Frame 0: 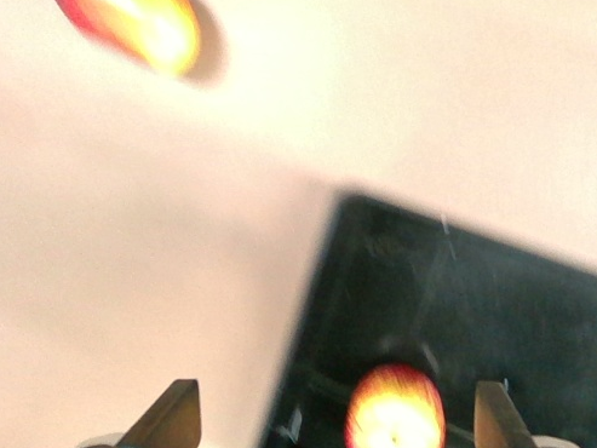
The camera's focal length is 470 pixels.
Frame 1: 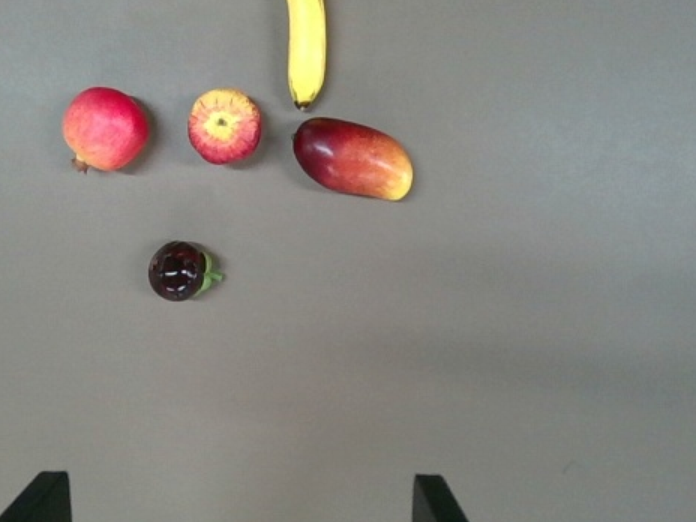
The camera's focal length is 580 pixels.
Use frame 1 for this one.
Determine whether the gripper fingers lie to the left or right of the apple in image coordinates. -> right
